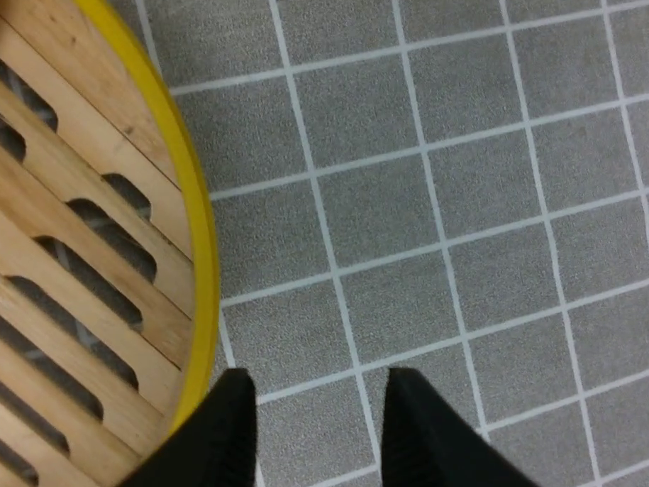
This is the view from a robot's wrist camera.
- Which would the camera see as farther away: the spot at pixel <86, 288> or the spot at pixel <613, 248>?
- the spot at pixel <613, 248>
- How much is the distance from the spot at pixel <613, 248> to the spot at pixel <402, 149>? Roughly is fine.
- about 4 in
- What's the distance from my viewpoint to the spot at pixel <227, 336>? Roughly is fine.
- about 9 in
